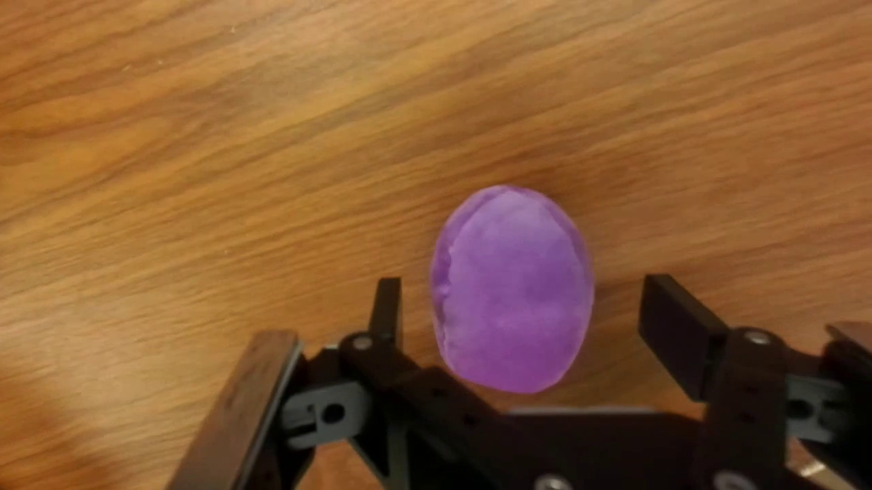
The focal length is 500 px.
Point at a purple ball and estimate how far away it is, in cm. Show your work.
Pixel: (509, 267)
Edge pixels: (485, 385), (536, 192)
Apparent size = sqrt((536 - 485)^2 + (385 - 192)^2) = 200 px
Real size ≈ 6.6 cm
Depth = focal length * real size / apparent size = 500 * 6.6 / 200 = 16.5 cm
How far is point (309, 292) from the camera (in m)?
0.222
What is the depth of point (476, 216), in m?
0.158
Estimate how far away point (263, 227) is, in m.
0.215
